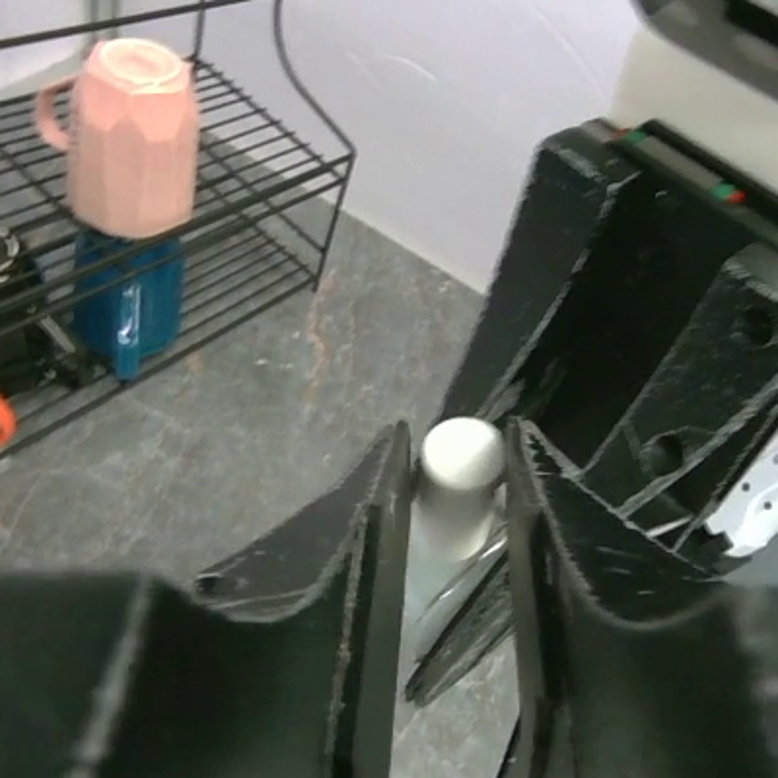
- If a robot told to pick up whichever of the small bottle located at (461, 450) or the blue cup is on the right grabbed the wrong one, which did it grab?
- the blue cup
- If the blue cup gets towed away from the middle of the image, which side goes last, left or right?
- right
- A curtain is raised over the photo from its bottom edge. Which of the blue cup or the small bottle located at (461, 450) gets covered first?
- the small bottle
